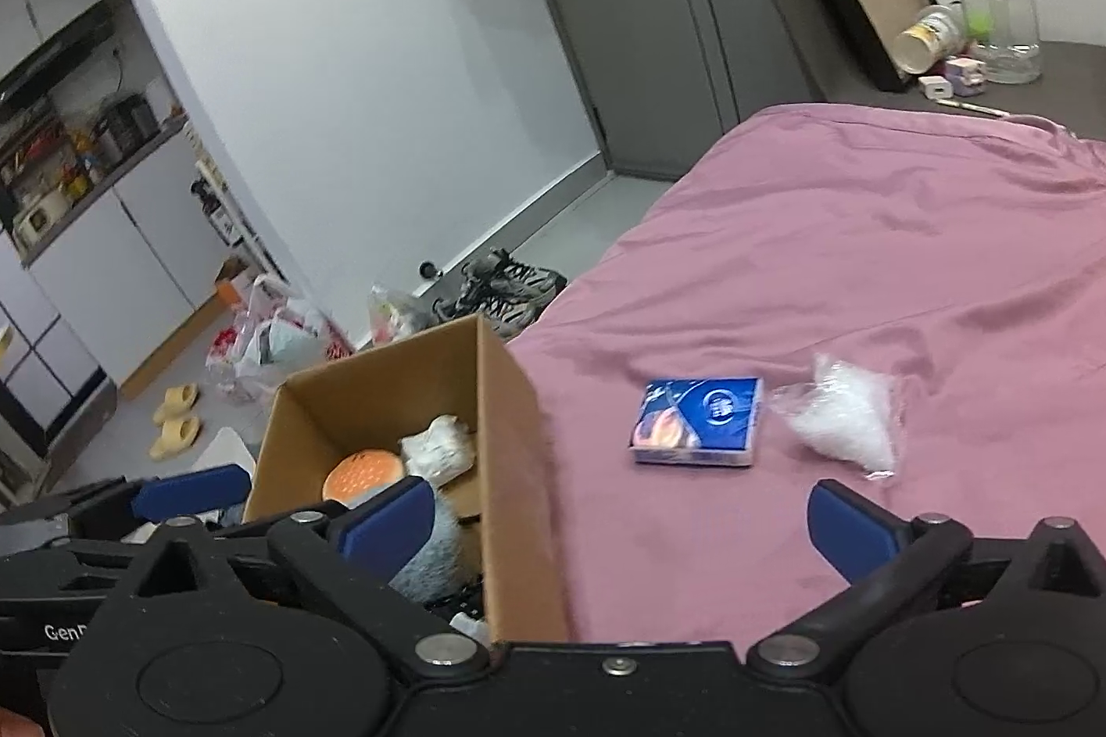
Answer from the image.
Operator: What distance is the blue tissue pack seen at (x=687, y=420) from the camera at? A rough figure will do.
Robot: 34cm
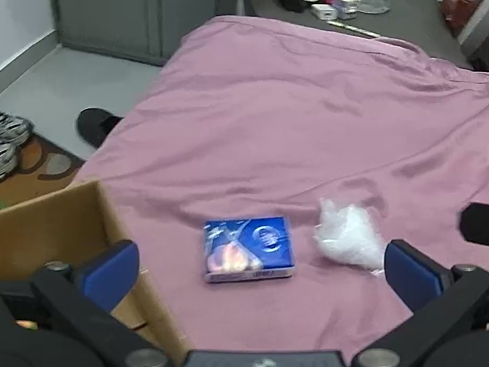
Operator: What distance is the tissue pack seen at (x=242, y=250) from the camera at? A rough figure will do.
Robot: 32cm
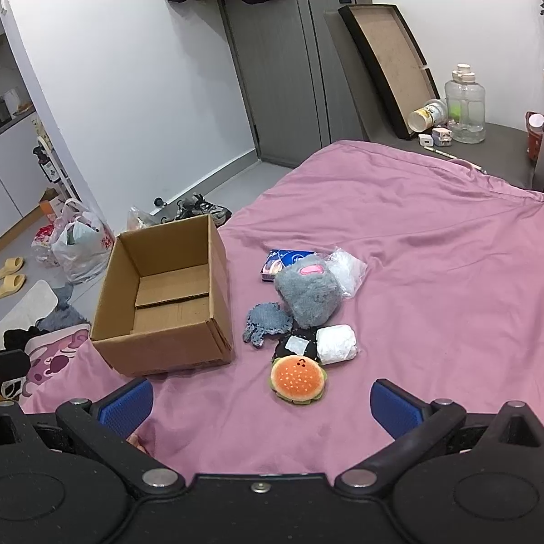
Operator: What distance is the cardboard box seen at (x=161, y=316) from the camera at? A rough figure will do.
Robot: 50cm
